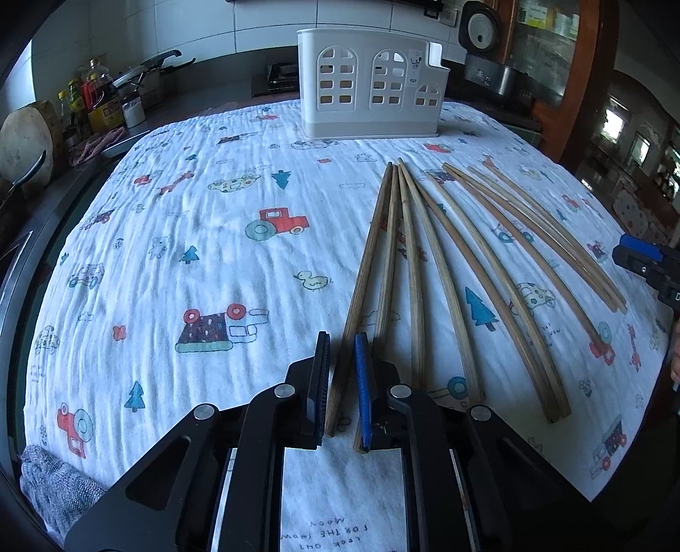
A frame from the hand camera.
In this image, which is closer: pixel (403, 409) or pixel (449, 292)? Tell me briefly.
Answer: I'd say pixel (403, 409).
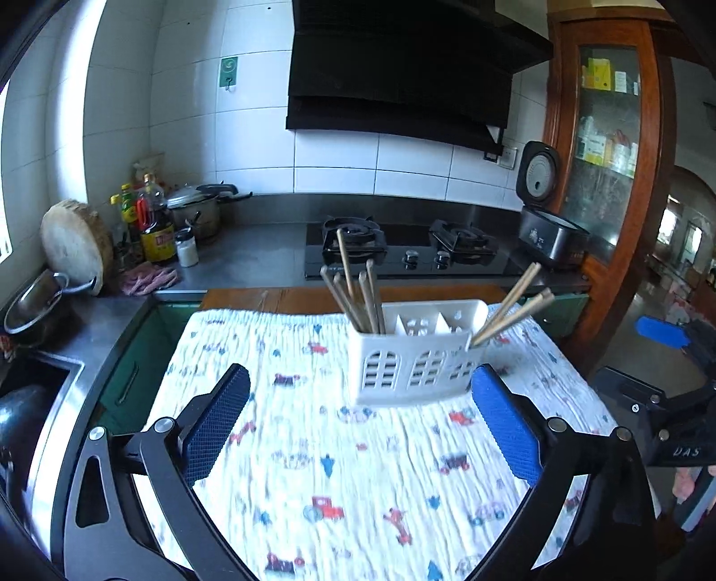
In this image, which is closer: pixel (524, 117) or pixel (158, 407)? Tell me briefly.
Answer: I'd say pixel (158, 407).
